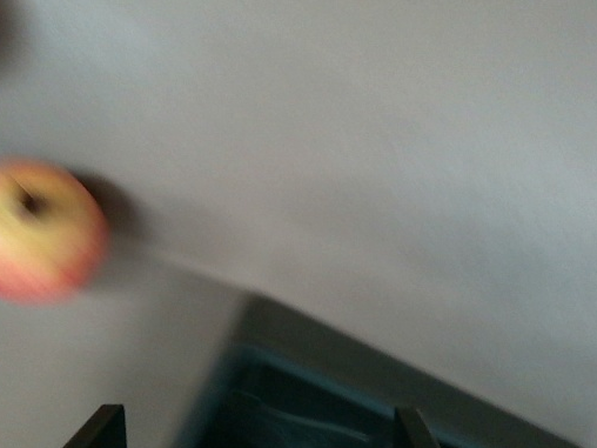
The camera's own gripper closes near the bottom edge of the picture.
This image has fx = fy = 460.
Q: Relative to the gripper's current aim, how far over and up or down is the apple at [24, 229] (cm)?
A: 12.0 centimeters to the left, then 7.1 centimeters up
